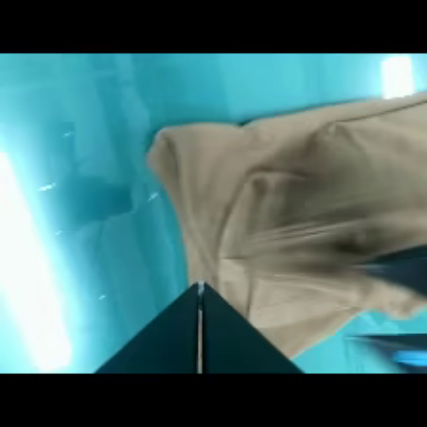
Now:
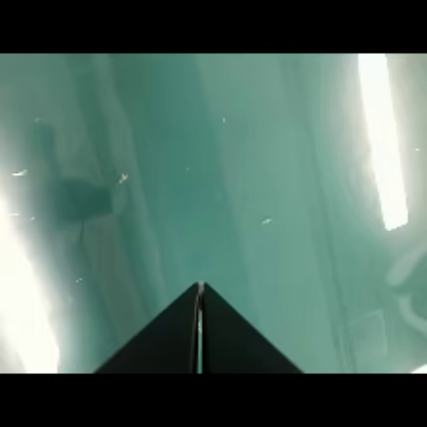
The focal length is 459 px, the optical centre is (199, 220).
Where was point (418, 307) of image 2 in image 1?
out of view
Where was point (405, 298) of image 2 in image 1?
out of view
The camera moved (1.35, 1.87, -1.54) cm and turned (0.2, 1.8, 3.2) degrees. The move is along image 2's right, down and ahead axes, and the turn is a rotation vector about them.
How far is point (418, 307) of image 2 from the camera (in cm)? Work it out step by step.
Same point in image 1: out of view, so can't triangulate
Depth by eye ≈ 48.5 cm
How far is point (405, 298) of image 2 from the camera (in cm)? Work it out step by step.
Same point in image 1: out of view, so can't triangulate
Depth by eye ≈ 47.7 cm
